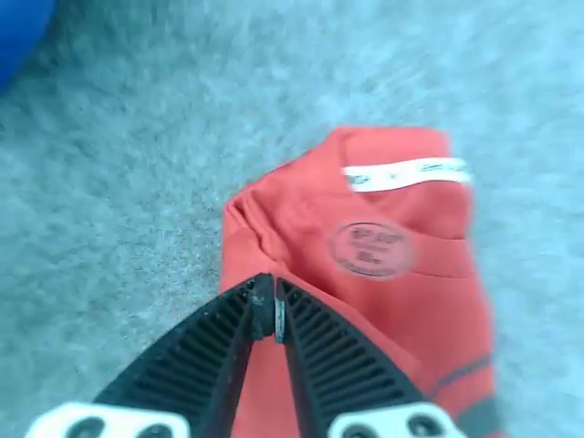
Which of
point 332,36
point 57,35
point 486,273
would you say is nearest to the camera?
point 57,35

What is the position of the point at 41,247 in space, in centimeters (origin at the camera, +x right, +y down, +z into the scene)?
(-9.7, 1.0, 15.4)

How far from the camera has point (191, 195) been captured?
164 millimetres

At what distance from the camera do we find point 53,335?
6.16 inches

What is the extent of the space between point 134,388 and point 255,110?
117mm

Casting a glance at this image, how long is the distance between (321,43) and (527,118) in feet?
0.348

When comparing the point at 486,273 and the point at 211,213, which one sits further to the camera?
the point at 486,273

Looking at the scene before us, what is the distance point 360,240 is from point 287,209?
0.098 ft

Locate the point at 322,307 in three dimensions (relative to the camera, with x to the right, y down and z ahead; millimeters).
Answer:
(6, 25, 114)

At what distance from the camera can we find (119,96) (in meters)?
0.157

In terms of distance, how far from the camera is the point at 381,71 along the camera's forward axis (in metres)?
0.180

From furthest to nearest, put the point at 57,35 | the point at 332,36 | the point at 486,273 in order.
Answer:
the point at 486,273, the point at 332,36, the point at 57,35

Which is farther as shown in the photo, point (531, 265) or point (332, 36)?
point (531, 265)

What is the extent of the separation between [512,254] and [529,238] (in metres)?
0.012

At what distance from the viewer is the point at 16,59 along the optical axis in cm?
12.8

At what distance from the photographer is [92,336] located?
0.160 meters

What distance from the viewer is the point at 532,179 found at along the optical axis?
20.0 centimetres

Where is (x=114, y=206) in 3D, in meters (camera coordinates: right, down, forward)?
(-0.072, -0.005, 0.159)

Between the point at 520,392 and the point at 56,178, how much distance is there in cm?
23.1

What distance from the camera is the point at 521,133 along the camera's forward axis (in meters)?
0.197

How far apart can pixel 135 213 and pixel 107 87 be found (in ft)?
0.160

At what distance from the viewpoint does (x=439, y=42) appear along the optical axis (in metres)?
0.185

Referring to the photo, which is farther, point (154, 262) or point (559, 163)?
point (559, 163)
